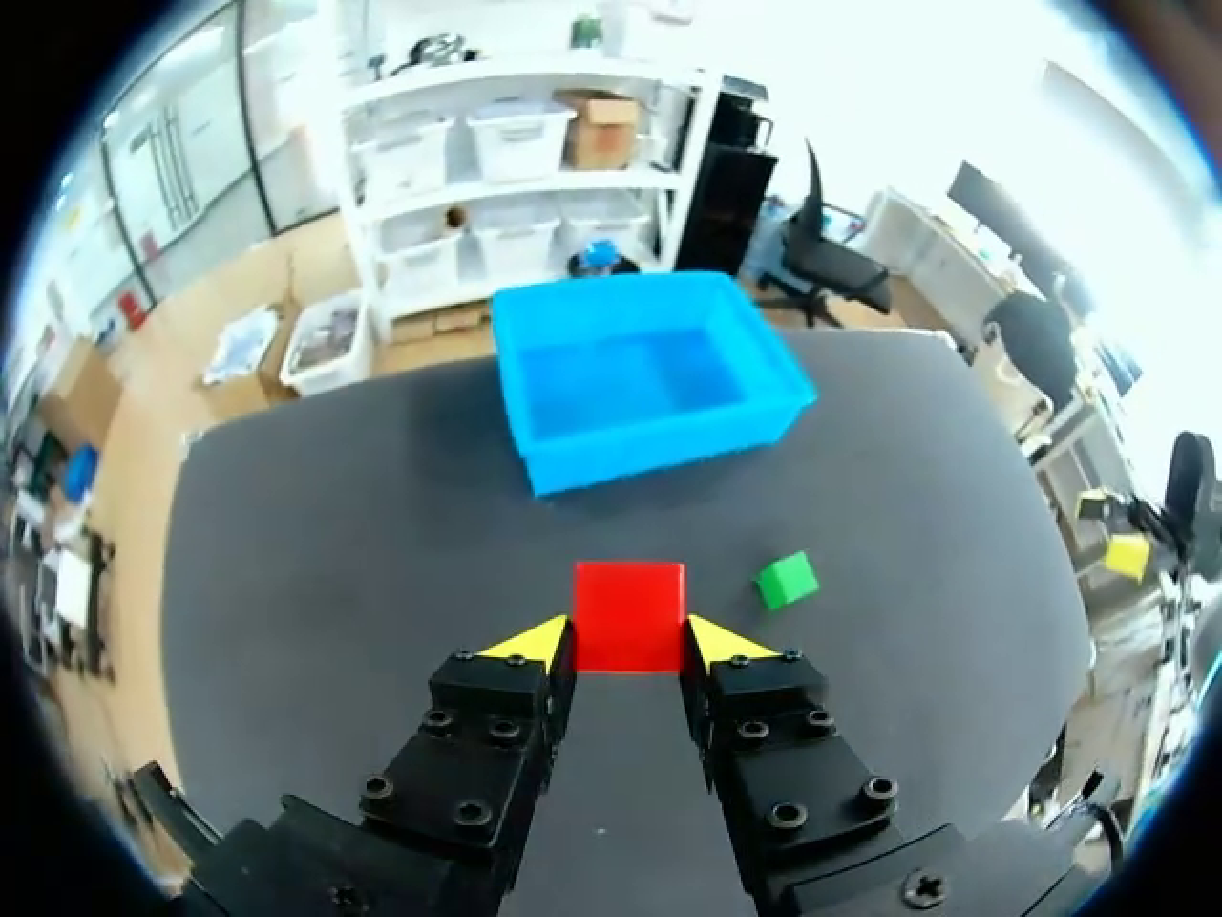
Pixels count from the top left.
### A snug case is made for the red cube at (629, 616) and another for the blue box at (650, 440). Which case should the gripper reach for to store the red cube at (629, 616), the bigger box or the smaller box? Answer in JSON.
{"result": "the smaller box"}

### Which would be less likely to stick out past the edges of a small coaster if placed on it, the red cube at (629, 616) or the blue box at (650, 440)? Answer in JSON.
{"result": "the red cube"}

